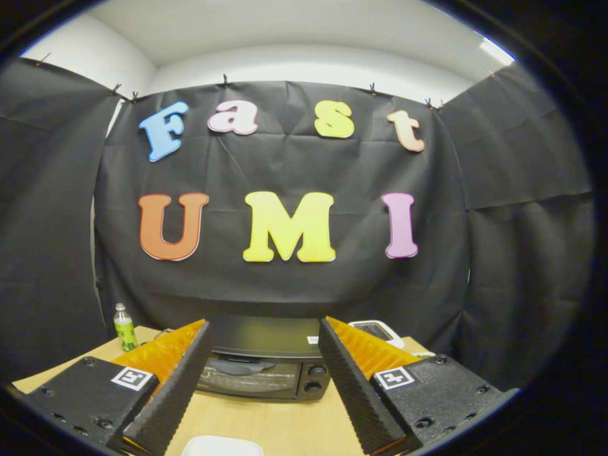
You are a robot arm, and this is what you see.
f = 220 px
1. Which is nearer to us in this shot, the surface at (95, 140) or the surface at (243, 92)?
The surface at (95, 140).
2. What's the distance to the surface at (105, 161) from the camera position?
669 mm.
3. I need to know which of the surface at (125, 291) and the surface at (261, 330) is farther from the camera.
The surface at (125, 291).
